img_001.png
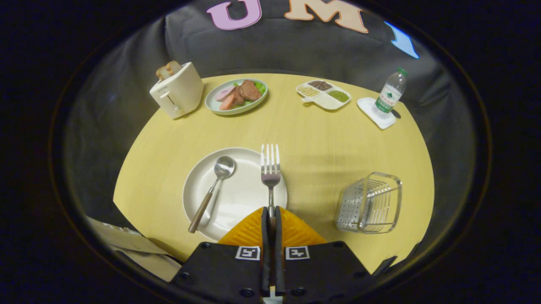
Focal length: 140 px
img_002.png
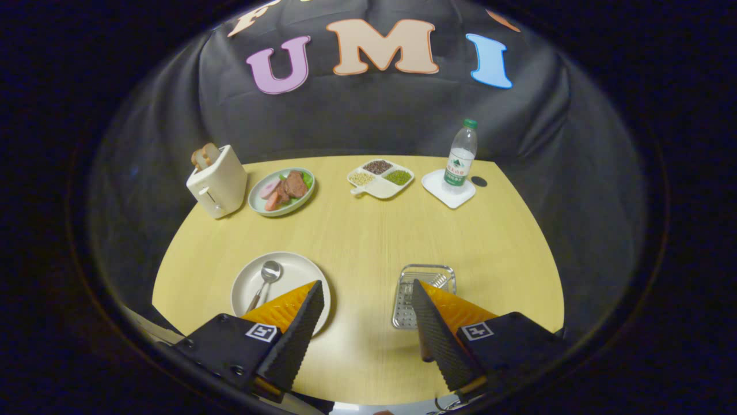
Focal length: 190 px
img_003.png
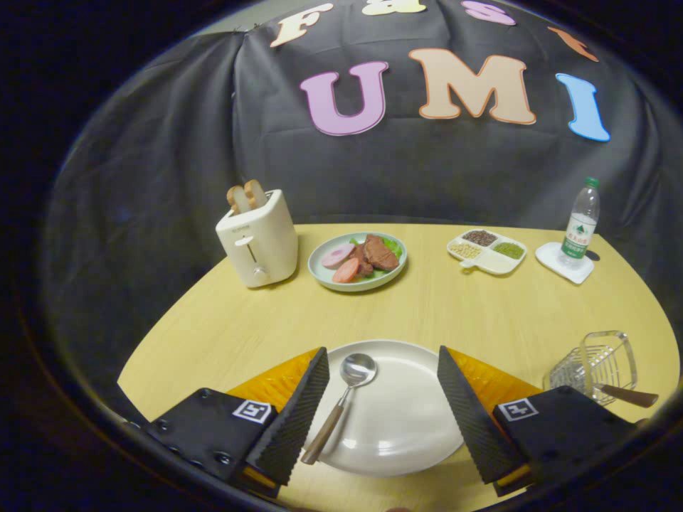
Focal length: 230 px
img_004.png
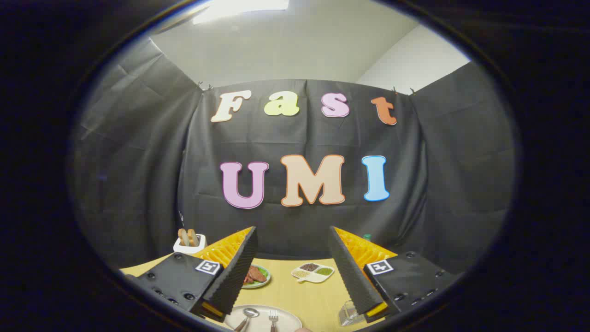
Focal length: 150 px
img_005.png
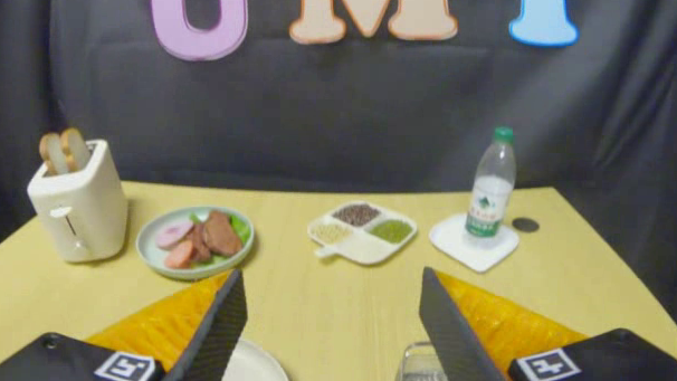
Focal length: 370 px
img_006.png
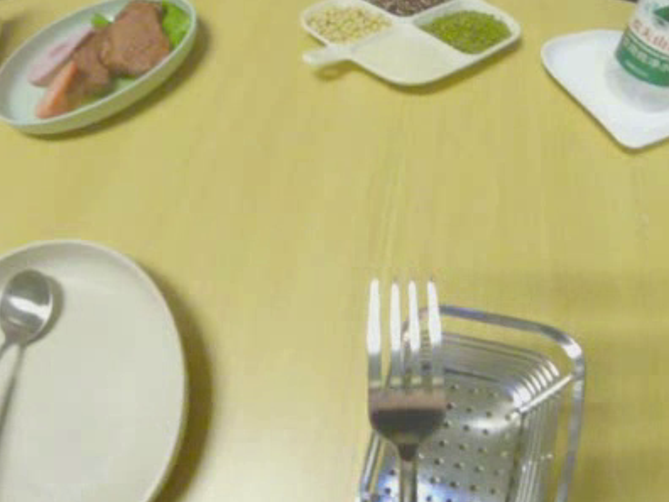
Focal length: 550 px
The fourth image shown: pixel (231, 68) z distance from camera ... 56.4 inches
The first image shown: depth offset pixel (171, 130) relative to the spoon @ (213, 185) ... 5.2 inches
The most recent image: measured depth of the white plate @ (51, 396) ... 12.3 inches
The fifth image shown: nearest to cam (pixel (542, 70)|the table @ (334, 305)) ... the table @ (334, 305)
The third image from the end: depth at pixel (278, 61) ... 57.9 inches
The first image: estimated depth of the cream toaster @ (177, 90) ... 11.8 inches
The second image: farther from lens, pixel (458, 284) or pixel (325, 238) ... pixel (325, 238)
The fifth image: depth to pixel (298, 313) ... 18.9 inches
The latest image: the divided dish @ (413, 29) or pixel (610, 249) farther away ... the divided dish @ (413, 29)
